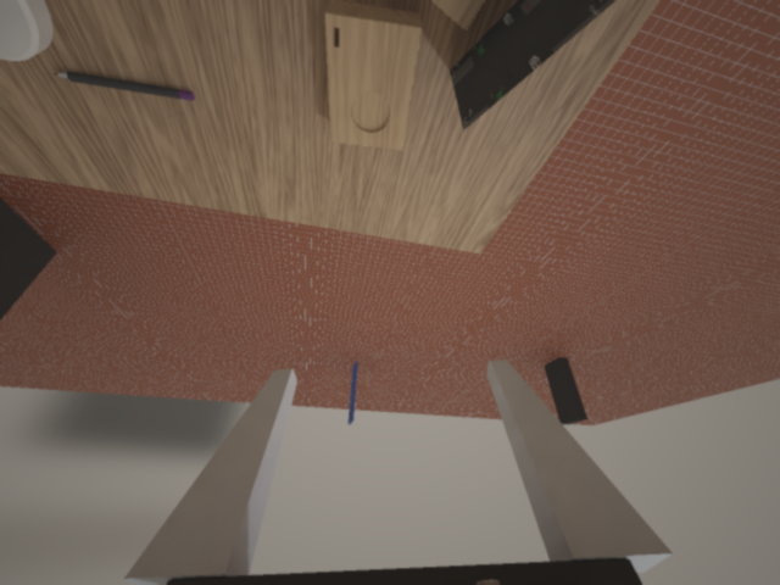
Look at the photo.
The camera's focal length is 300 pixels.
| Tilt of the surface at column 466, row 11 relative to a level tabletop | 0 deg |
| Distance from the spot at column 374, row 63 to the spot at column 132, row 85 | 8.7 inches |
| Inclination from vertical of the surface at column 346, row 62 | 90 deg |
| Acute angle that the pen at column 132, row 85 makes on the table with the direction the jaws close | 10 deg |
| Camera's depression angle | 34 deg |
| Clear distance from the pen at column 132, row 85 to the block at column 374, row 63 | 5.1 inches |
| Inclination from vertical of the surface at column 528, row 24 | 0 deg |
